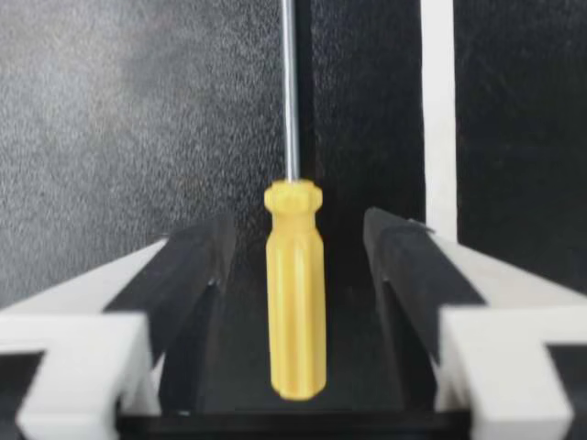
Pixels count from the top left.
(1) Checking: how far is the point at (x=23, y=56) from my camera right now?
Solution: 18.0 centimeters.
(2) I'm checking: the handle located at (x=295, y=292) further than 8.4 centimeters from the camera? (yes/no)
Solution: Yes.
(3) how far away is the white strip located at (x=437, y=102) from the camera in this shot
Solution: 17.2 centimeters.
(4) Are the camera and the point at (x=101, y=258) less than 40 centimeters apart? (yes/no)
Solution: Yes.
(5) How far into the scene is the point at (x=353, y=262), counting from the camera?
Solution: 18.4 centimeters.
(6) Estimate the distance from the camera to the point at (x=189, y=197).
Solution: 18.5 centimeters.
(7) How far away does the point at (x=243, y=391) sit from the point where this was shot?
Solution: 19.7 centimeters.
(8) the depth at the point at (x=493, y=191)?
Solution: 17.5 centimeters.
